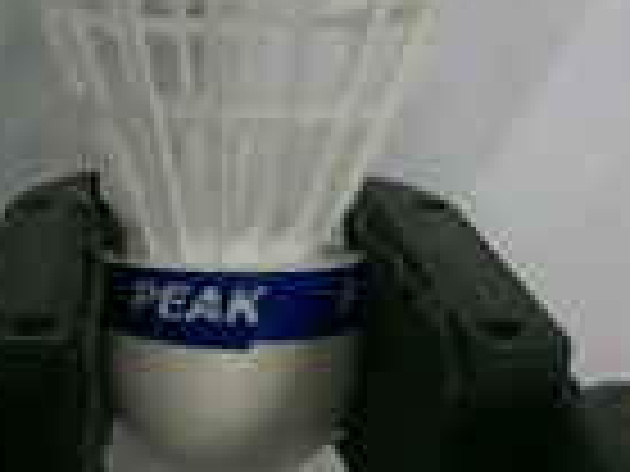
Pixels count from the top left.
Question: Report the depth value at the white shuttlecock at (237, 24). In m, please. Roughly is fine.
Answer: About 0.08 m

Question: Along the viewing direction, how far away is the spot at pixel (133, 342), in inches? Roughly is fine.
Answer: About 4 in

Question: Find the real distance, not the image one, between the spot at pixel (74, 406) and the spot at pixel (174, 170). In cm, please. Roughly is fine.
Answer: About 2 cm

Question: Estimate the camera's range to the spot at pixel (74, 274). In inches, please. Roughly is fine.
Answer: About 3 in

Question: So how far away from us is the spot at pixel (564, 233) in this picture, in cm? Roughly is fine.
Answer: About 14 cm

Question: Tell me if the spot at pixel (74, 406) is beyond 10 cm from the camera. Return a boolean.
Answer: False

